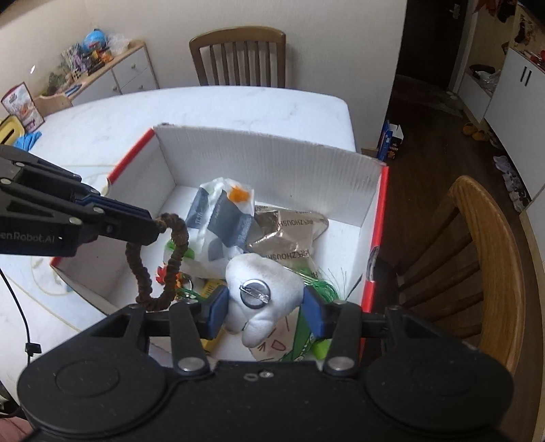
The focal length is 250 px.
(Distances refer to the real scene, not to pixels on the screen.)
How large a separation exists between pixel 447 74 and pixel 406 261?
273.0cm

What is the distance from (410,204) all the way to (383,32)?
91.2 cm

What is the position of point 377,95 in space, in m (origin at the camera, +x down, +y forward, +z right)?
(-0.699, 1.068, 0.560)

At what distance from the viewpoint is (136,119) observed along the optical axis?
19.87 inches

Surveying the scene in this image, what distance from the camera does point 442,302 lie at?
2.925ft

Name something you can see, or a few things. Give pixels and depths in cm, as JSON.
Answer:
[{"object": "box", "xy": [269, 153], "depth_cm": 26.3}, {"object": "brown foil packet", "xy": [286, 235], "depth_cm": 25.5}, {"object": "white marble-pattern table", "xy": [211, 105], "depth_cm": 49.3}, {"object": "wooden chair", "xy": [238, 58], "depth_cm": 100.6}, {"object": "white plush tooth", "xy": [262, 289], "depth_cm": 13.3}]

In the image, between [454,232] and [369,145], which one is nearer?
[454,232]

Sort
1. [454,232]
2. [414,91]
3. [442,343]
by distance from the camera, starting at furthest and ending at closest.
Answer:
[414,91], [454,232], [442,343]

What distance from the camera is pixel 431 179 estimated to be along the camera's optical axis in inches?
52.55

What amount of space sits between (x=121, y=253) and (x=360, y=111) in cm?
131.3

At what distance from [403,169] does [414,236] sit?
489mm

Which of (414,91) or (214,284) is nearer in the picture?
(214,284)

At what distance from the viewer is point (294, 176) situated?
278 millimetres

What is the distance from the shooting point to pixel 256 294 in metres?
0.132

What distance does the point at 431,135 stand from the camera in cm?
158.9

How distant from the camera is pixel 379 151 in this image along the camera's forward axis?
1.362 meters

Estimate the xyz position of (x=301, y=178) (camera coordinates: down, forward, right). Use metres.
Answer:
(-0.060, 0.276, 0.038)

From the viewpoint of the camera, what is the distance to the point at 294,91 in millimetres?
503
